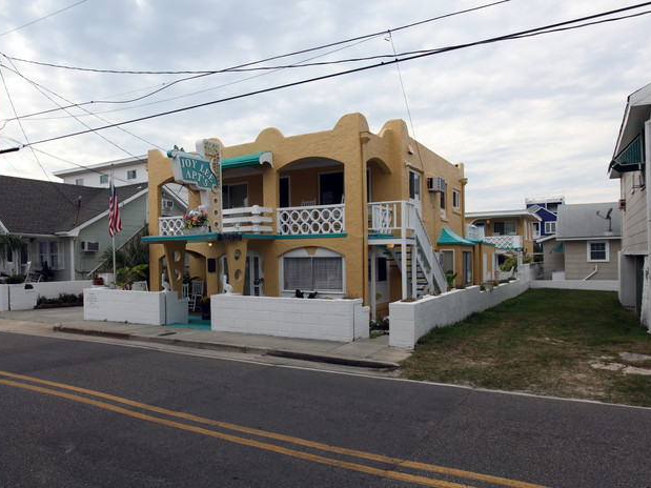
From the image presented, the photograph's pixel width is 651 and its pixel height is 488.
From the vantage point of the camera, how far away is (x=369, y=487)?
4402 mm

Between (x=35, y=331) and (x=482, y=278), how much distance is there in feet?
61.2

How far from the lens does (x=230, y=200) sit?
19.6 metres

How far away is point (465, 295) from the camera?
50.4ft

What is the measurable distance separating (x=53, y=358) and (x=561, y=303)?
19.4 m

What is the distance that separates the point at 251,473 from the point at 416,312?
690cm

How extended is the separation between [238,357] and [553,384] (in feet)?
20.8

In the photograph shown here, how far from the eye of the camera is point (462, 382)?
27.0 feet

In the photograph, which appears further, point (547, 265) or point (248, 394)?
point (547, 265)

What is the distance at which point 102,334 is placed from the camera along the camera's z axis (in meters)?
13.6

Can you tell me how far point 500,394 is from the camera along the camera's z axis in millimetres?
7471

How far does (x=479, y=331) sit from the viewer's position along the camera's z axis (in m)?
13.1

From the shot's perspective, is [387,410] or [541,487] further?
[387,410]

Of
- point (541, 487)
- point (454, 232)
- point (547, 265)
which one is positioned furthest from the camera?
point (547, 265)

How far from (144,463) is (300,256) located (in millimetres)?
10835

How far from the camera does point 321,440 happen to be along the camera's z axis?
5.57m

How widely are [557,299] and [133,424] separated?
21.7 metres

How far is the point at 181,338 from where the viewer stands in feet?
40.4

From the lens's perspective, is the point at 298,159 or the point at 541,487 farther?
the point at 298,159

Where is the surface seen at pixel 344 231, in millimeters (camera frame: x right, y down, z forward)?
(586, -376, 14705)

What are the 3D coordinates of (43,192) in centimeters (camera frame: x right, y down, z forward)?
(-1571, -285, 2672)

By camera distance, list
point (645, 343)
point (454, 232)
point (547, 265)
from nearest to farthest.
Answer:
point (645, 343) < point (454, 232) < point (547, 265)

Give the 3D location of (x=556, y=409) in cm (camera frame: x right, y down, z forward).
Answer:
(326, 233, 666)
